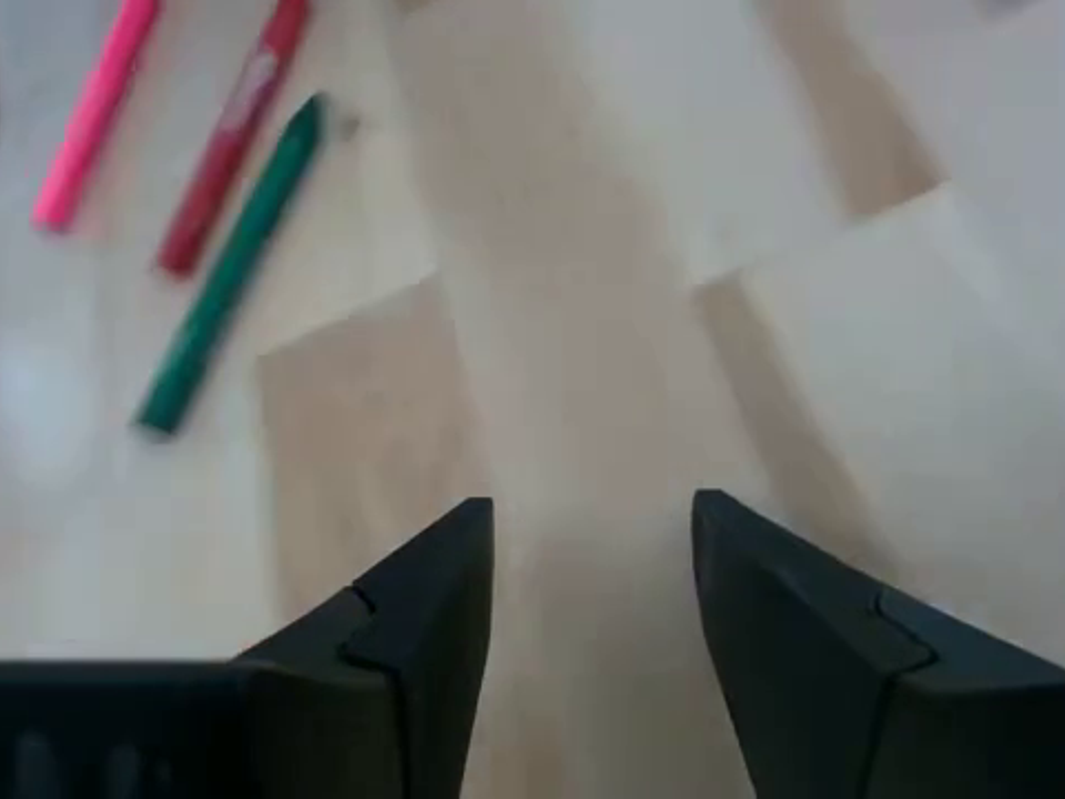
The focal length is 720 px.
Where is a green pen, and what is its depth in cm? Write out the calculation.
Position in the image: (211, 311)
Endpoints: (153, 429), (321, 93)
Span in pixels = √((321 - 153)² + (429 - 93)²) = 376 px
True span ≈ 7.9 cm
Distance = focal length × true span / span in pixels = 720 × 7.9 / 376 = 15.1 cm
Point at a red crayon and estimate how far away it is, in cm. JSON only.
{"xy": [267, 65], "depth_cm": 16.3}
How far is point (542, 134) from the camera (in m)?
0.132
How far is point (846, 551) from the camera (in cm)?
9.6
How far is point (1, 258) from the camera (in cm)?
17.9
